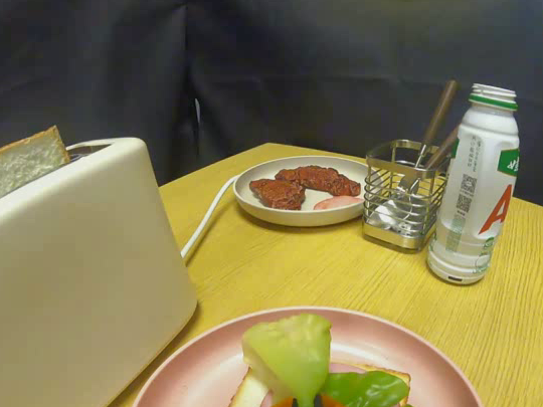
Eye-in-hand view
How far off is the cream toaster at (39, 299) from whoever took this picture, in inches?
around 5.6in
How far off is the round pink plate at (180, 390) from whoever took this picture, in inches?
around 7.0in
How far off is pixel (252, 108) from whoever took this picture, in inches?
around 32.0in
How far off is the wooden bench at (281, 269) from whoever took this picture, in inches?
around 13.0in
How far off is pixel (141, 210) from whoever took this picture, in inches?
around 8.0in
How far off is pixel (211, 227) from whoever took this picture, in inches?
around 16.8in
